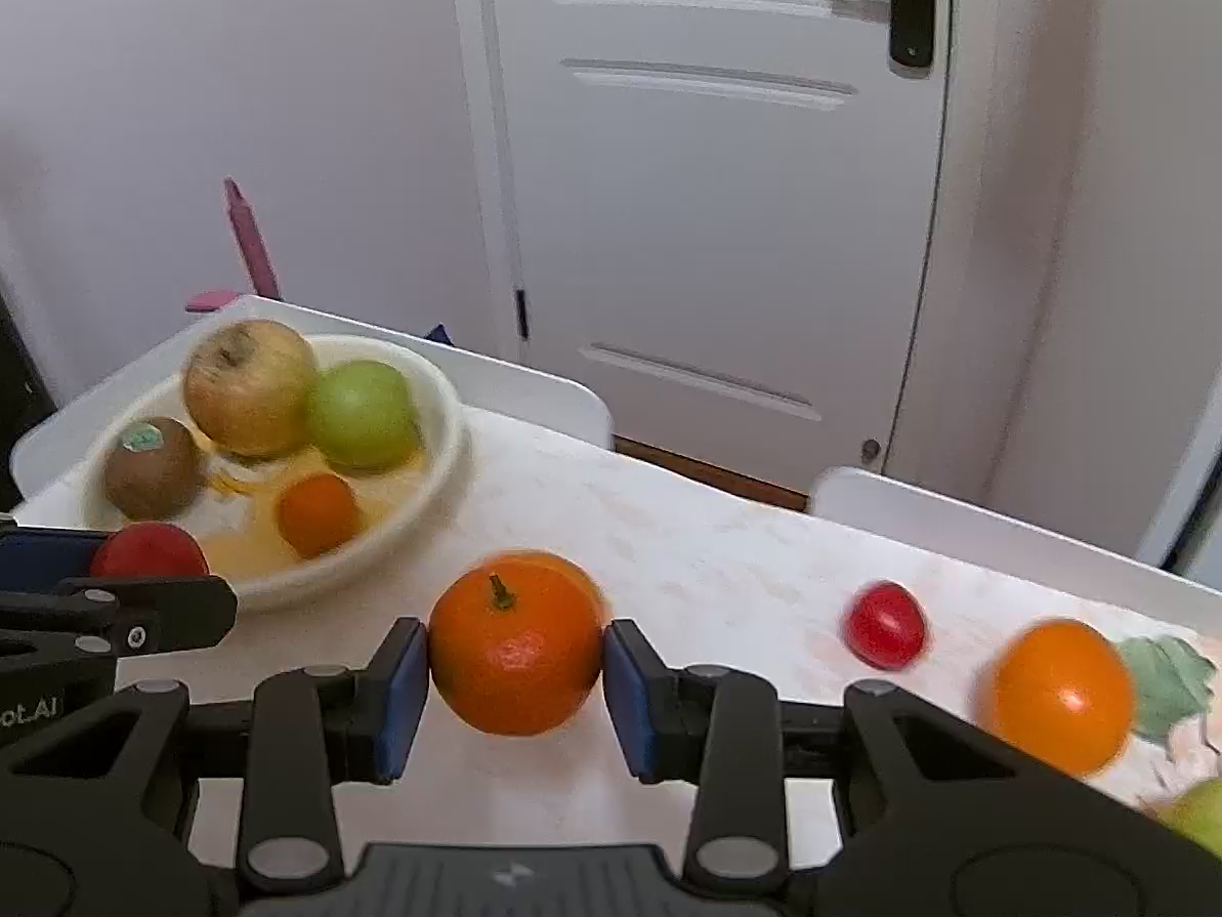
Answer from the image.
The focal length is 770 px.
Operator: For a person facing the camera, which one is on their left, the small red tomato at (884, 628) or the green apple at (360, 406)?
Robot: the small red tomato
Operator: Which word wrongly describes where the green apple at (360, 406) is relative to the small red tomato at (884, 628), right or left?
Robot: right
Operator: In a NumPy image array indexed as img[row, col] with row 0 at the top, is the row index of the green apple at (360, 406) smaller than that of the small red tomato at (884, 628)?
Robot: yes
